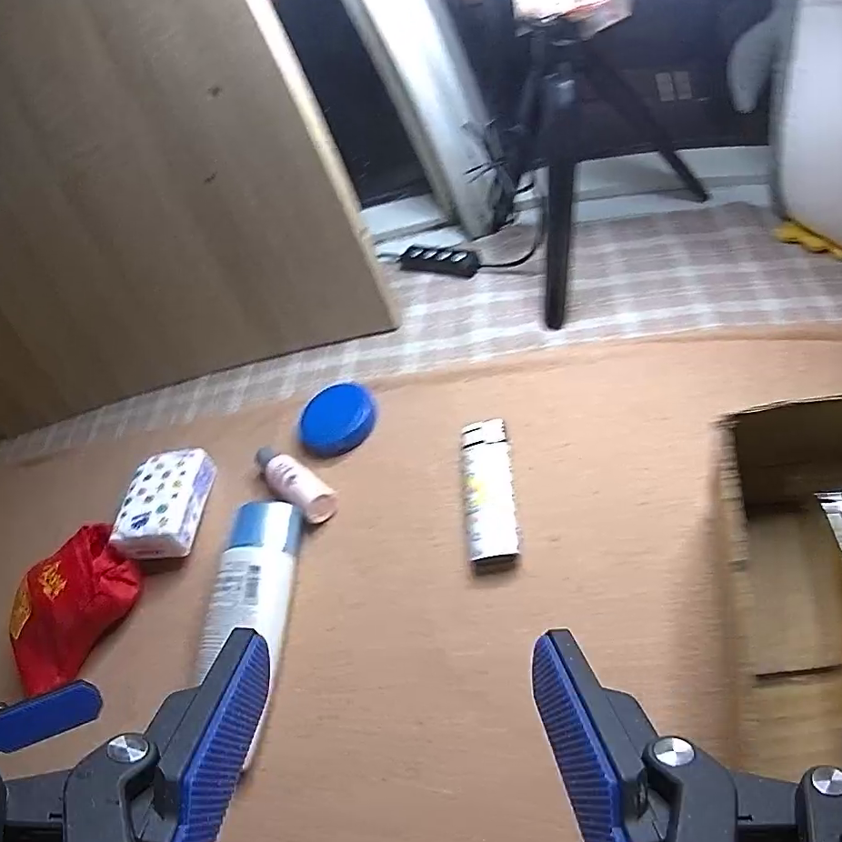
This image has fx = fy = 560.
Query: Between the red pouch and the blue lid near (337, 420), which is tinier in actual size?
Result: blue lid
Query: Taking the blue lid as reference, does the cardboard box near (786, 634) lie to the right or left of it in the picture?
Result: right
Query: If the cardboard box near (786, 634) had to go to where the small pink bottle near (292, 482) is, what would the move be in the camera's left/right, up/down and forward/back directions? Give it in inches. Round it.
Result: left 9, up 3 and forward 5
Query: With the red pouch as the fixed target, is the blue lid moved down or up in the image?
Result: down
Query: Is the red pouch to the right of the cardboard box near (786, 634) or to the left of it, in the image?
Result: left
